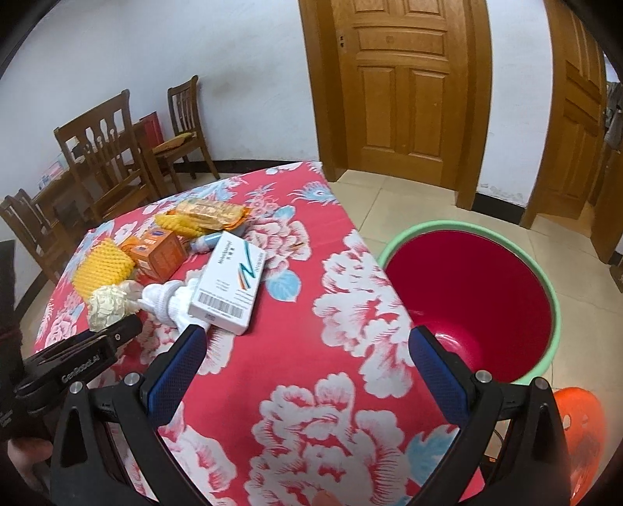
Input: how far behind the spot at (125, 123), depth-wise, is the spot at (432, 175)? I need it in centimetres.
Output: 59 cm
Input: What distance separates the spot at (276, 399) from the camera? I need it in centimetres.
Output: 15 cm
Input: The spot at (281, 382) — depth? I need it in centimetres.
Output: 16 cm
